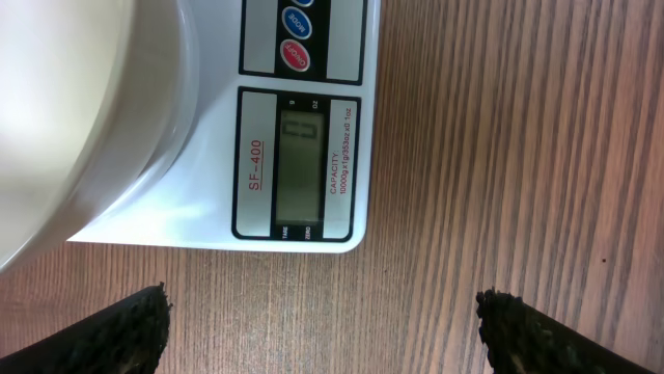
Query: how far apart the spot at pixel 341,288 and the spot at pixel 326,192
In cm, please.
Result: 5.6 centimeters
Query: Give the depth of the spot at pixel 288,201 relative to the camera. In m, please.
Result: 0.154 meters
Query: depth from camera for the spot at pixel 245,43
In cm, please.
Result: 14.6 centimeters
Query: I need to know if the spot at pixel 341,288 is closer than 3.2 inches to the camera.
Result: no
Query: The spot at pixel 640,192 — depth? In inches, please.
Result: 7.1 inches
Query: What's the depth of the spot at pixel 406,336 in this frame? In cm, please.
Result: 18.1 centimeters
